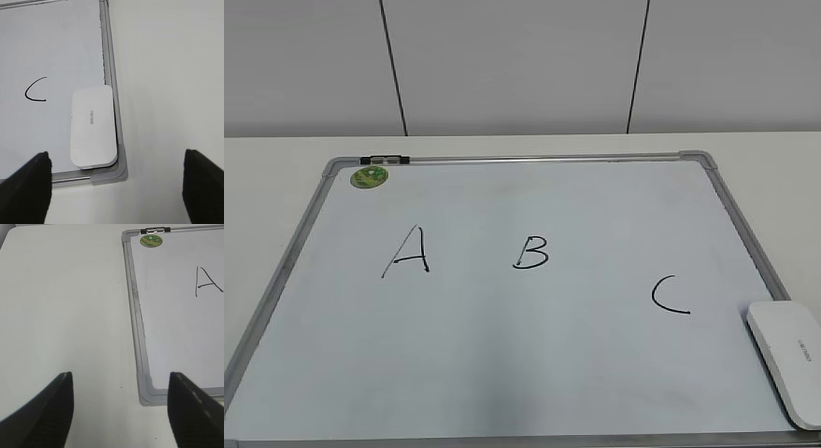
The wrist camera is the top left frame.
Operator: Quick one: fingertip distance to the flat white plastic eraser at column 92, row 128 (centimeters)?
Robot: 22.5
